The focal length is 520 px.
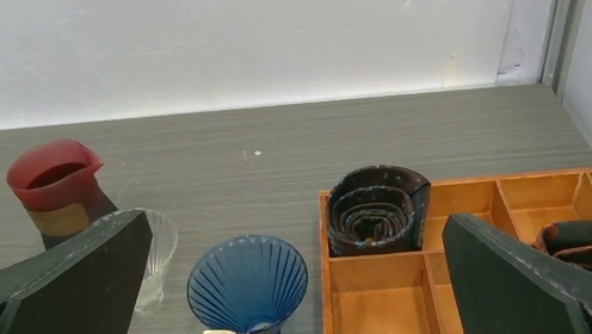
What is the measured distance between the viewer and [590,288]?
8.9 centimetres

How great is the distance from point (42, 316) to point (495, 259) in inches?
3.59

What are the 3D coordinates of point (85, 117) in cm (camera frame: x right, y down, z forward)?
(-32.1, -7.6, 78.9)

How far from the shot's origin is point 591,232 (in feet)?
1.351

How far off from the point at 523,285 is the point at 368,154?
53.2cm

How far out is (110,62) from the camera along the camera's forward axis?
0.731m

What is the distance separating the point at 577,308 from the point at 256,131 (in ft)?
2.056

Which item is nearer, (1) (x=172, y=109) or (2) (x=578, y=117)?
(2) (x=578, y=117)

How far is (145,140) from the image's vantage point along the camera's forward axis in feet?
2.333

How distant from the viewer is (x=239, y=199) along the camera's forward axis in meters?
0.595

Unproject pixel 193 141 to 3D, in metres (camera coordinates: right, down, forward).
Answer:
(-0.137, -0.035, 0.696)

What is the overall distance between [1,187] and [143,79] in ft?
0.773

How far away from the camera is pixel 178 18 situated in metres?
0.688

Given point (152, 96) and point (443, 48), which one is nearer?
point (443, 48)

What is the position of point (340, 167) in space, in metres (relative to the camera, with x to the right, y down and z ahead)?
(0.053, 0.000, 0.615)

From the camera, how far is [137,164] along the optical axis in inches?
26.43

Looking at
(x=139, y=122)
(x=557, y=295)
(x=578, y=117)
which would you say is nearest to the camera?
(x=557, y=295)

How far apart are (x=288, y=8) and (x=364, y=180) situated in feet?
0.970

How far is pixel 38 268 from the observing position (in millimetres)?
100

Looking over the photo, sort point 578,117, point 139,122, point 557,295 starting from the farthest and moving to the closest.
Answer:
point 139,122, point 578,117, point 557,295

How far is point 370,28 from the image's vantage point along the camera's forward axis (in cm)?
68.8

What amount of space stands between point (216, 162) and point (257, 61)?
165mm

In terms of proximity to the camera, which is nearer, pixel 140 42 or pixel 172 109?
pixel 140 42
